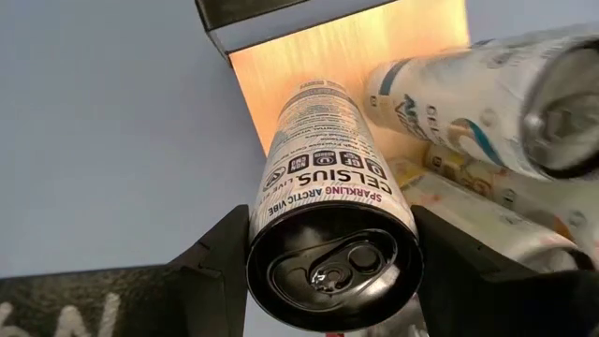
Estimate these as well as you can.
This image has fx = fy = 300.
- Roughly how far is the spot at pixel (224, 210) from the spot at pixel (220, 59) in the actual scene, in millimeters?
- ~137 mm
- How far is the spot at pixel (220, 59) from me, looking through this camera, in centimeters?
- ~26.0 cm
